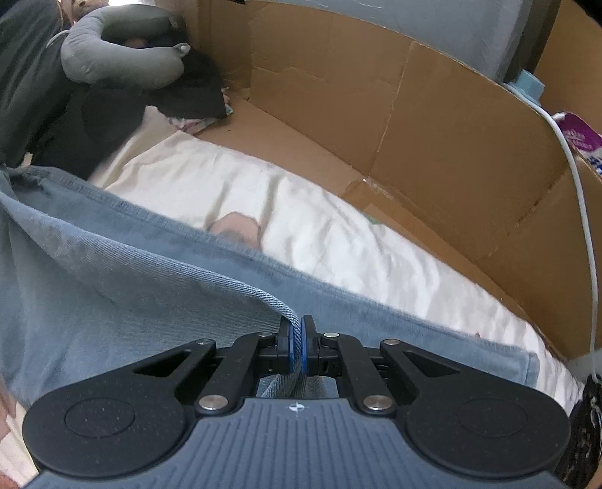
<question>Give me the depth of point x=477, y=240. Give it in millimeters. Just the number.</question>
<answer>327</answer>
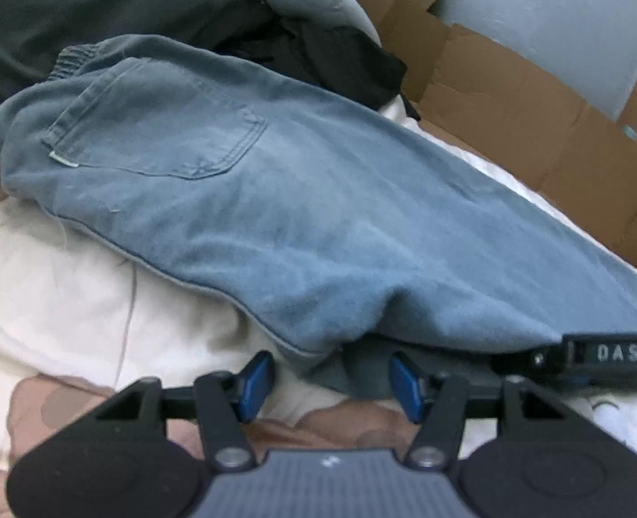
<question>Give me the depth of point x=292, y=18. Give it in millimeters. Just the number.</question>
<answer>309</answer>
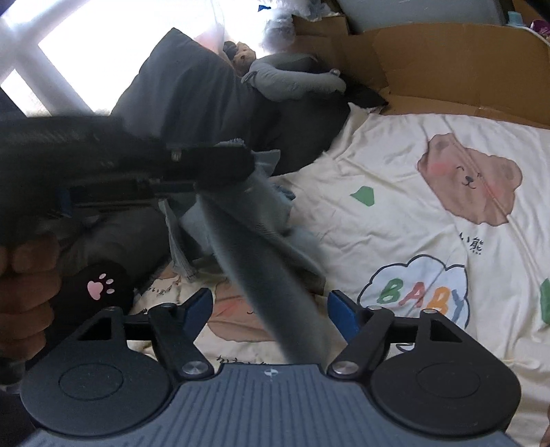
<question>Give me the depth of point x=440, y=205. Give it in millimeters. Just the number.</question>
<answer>336</answer>
